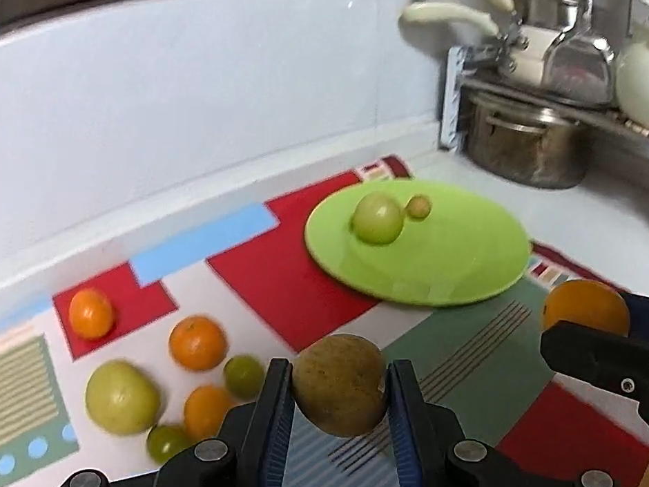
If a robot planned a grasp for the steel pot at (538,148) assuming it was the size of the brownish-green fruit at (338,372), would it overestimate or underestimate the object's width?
underestimate
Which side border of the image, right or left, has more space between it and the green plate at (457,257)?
left
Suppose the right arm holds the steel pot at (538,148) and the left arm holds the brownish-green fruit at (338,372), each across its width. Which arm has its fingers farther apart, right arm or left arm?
right arm
